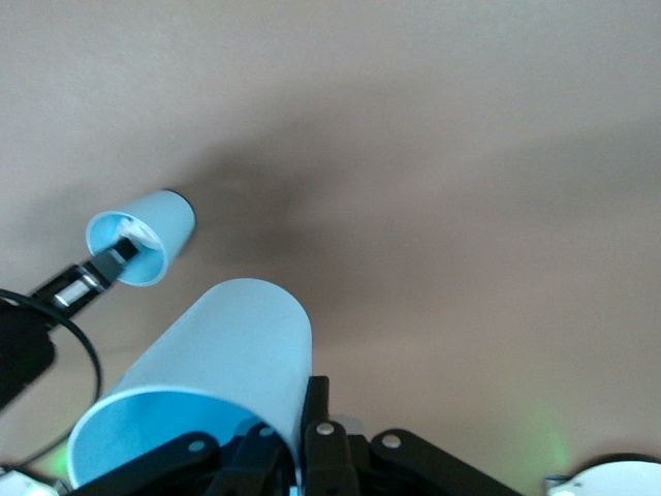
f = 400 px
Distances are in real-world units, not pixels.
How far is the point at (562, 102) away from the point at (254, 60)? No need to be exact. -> ~0.26 m
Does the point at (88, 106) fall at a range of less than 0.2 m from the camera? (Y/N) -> N
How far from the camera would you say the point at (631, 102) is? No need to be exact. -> ~0.31 m
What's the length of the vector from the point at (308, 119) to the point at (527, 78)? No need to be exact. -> ~0.18 m
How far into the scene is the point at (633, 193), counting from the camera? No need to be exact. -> ~0.34 m
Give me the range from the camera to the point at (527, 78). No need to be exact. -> ~0.32 m
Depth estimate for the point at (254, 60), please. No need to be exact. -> ~0.34 m
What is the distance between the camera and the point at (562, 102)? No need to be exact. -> ~0.32 m
